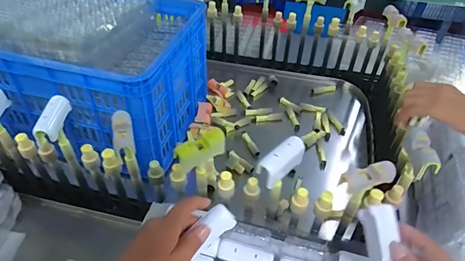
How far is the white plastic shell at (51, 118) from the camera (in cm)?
52.4
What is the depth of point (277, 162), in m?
0.473
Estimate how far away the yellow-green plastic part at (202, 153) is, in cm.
50.4
